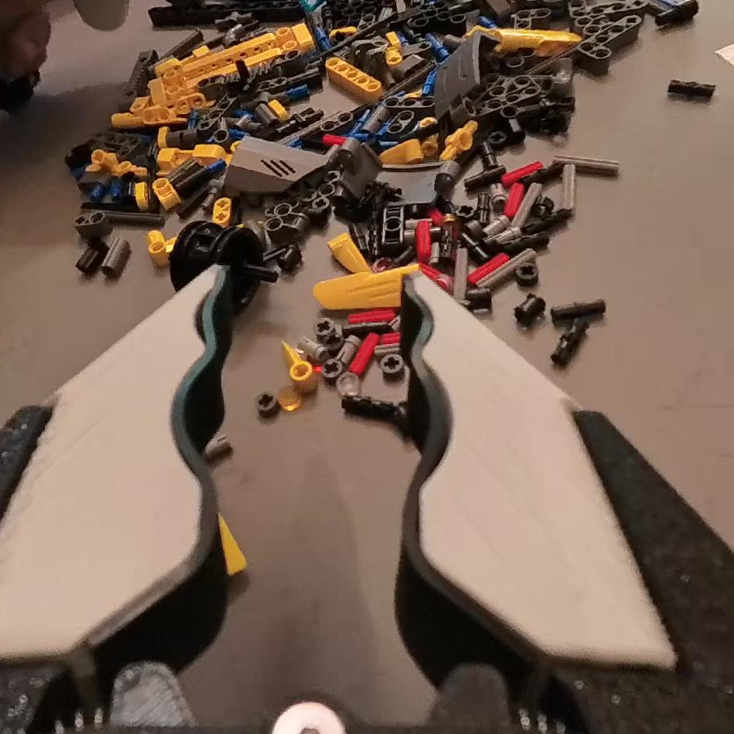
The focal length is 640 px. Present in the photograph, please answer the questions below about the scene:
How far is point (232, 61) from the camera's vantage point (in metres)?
0.323

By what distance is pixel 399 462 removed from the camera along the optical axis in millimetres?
191

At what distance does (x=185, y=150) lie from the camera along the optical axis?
0.288 metres

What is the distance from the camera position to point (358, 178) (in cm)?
25.0

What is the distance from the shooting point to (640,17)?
27.3 cm

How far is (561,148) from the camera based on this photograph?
251 mm

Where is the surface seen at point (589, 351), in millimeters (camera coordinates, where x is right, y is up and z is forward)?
(67, 6, 201)

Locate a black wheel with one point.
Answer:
[210, 247]

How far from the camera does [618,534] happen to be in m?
0.078

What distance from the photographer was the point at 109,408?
0.091 m
